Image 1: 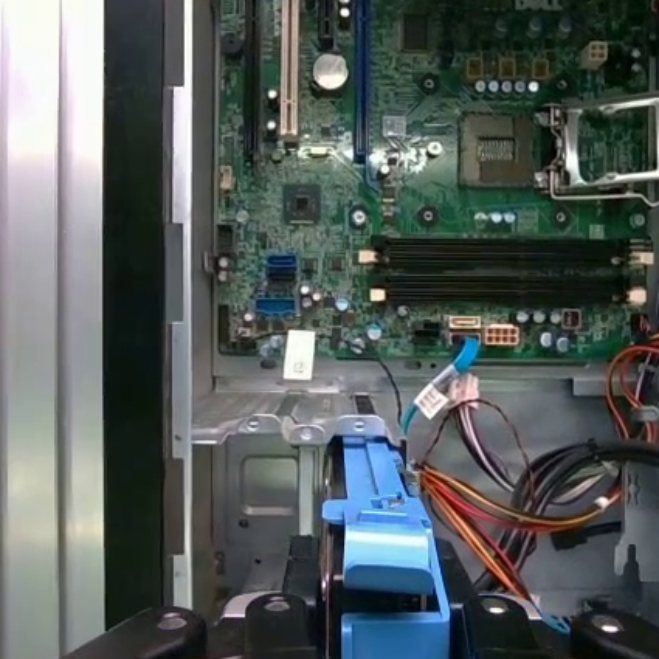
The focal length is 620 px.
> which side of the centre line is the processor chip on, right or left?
right
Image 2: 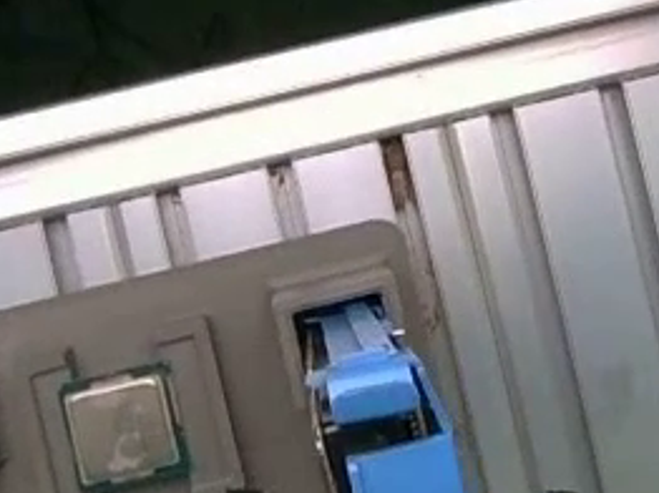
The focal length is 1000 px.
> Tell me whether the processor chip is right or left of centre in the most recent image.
left
